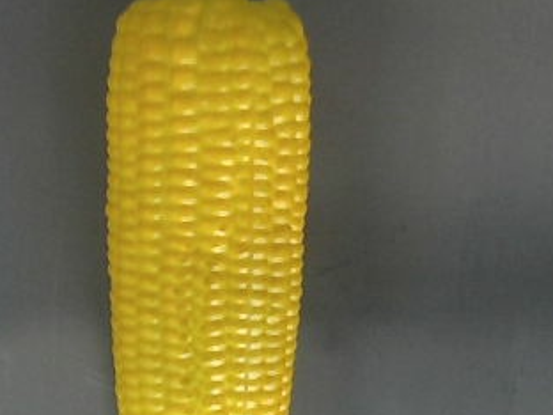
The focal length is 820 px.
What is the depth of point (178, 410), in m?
0.20
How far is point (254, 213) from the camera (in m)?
0.20
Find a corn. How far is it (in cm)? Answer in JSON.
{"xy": [208, 86], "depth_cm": 18.9}
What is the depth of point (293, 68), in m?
0.20
